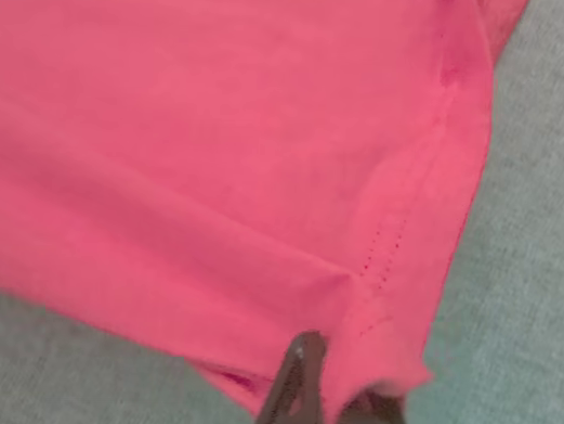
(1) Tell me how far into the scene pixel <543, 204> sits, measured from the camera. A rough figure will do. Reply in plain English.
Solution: Close to 16 cm.
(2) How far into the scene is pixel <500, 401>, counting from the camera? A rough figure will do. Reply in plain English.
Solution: About 14 cm.
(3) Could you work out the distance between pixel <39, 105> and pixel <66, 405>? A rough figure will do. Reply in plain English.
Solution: Around 8 cm, point to point.
